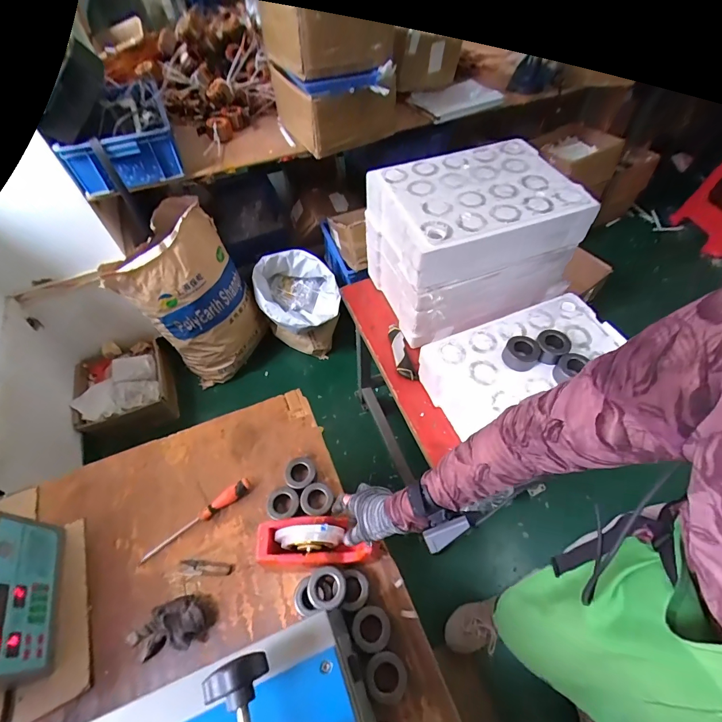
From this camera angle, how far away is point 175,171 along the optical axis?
114.2cm

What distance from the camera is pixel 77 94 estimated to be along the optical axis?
3.056ft

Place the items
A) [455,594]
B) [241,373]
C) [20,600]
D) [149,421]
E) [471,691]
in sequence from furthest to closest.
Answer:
[241,373] → [149,421] → [455,594] → [471,691] → [20,600]

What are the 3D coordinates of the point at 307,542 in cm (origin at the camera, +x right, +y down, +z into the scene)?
(-8.5, 28.8, 59.6)

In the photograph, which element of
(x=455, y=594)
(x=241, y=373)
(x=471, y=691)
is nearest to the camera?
(x=471, y=691)

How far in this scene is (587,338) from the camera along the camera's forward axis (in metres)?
0.75

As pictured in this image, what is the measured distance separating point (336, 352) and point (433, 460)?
0.97 meters

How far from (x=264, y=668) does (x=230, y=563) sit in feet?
1.04

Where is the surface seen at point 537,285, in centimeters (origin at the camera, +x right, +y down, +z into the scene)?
(39.8, -16.9, 84.6)

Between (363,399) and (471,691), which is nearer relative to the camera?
(471,691)

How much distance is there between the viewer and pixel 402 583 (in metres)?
0.65

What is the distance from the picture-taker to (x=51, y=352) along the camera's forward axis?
1.39 metres

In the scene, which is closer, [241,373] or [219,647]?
[219,647]

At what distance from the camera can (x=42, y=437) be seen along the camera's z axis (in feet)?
3.70

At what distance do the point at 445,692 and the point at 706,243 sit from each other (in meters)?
2.42

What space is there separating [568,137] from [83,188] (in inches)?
79.62

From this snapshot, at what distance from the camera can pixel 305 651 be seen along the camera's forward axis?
1.509 ft

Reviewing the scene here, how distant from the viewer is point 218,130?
48.64 inches

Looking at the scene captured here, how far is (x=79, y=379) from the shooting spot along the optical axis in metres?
1.44

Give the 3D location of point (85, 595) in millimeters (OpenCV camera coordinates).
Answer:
(-479, 408, 654)

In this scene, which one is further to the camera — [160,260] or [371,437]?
[371,437]

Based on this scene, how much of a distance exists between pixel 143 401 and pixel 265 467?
2.760 feet

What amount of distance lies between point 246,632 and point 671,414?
686mm
